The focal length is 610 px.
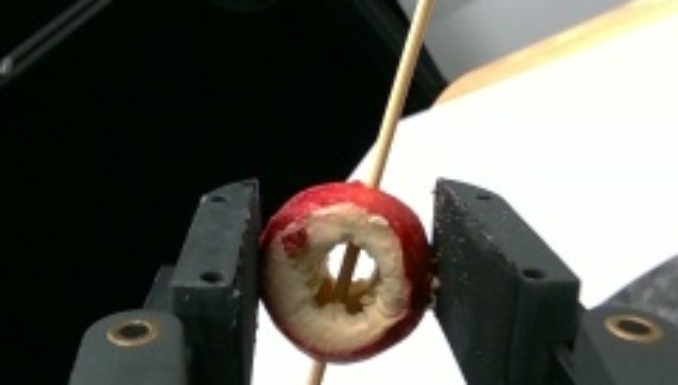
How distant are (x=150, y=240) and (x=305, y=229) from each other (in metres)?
1.232

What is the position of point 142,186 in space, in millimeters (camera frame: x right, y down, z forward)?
(-416, -12, 1264)

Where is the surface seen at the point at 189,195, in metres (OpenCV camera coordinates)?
(-0.329, 0.006, 1.326)

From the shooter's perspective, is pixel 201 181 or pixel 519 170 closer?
pixel 519 170

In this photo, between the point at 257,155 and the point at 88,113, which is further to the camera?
the point at 257,155

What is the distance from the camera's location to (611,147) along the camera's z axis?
0.309 meters

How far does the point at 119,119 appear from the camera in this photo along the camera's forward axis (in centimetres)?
125.3

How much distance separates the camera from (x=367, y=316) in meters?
0.094

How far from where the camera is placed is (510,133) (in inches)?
15.88

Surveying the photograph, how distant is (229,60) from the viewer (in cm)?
142.9

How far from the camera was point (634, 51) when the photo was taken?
1.209ft

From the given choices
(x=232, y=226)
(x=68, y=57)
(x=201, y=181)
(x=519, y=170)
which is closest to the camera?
(x=232, y=226)

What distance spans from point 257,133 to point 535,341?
54.96 inches

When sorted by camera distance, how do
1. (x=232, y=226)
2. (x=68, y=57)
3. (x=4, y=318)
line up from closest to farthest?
(x=232, y=226) < (x=4, y=318) < (x=68, y=57)

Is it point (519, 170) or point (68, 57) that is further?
point (68, 57)

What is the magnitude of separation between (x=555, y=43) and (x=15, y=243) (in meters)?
1.006

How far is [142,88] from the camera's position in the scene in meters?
1.291

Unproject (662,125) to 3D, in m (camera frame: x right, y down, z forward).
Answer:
(0.150, -0.031, 0.295)

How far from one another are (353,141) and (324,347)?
1.521m

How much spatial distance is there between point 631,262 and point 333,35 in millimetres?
1394

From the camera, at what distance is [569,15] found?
5.136 feet

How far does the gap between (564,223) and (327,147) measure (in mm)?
1281

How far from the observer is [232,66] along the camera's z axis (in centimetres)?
143.0
